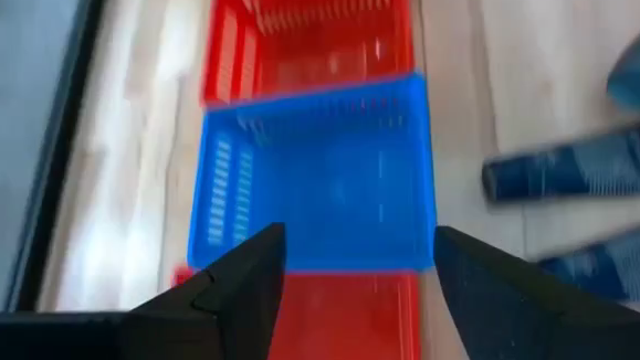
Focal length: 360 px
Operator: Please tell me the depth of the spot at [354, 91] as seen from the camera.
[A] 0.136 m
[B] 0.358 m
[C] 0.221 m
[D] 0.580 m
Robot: [C] 0.221 m
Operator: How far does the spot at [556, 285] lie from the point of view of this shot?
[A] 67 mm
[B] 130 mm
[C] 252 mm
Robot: [A] 67 mm
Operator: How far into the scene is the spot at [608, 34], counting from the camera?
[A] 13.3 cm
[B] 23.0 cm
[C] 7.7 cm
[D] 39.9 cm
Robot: [B] 23.0 cm
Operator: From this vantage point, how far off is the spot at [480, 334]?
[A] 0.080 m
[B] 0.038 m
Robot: [A] 0.080 m
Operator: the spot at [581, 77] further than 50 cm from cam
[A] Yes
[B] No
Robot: [B] No
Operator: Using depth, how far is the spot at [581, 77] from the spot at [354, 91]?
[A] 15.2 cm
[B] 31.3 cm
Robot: [A] 15.2 cm
